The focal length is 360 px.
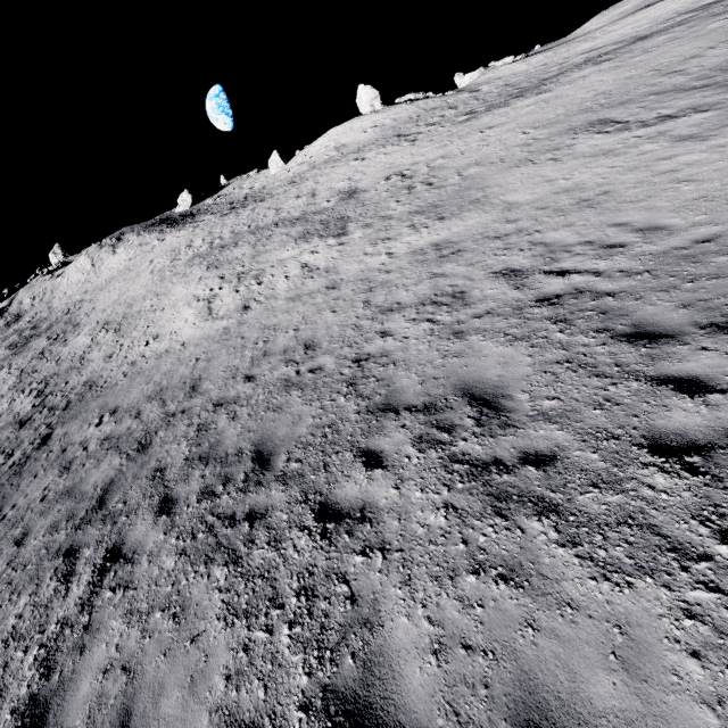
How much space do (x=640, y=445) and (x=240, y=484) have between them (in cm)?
587

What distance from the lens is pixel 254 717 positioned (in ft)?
11.1

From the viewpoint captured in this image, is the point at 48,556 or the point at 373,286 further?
the point at 373,286

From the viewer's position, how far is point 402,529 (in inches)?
172

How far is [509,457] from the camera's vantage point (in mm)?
4570

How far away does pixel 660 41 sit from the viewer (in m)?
19.3

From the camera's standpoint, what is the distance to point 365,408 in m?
6.75

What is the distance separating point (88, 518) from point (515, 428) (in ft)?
27.8

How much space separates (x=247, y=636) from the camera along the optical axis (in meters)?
4.06

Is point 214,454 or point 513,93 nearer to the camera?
point 214,454

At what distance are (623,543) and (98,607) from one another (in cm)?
684

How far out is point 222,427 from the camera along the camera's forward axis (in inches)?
334

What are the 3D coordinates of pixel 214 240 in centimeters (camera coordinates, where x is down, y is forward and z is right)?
(-1053, 3105, -1276)

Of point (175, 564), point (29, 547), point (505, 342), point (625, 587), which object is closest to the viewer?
point (625, 587)

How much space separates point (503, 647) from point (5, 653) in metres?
7.07

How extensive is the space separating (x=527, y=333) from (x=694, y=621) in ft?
15.1

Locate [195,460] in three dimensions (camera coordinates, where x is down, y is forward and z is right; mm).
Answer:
(2041, 7730, -3587)

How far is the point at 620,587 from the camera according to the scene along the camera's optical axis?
3.06m

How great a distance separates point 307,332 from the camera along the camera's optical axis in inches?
437

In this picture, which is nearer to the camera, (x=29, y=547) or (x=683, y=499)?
(x=683, y=499)

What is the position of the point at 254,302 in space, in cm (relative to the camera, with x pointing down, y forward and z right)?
(-274, 1611, -486)

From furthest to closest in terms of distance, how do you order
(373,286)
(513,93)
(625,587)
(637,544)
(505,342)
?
1. (513,93)
2. (373,286)
3. (505,342)
4. (637,544)
5. (625,587)

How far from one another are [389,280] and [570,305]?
598 cm
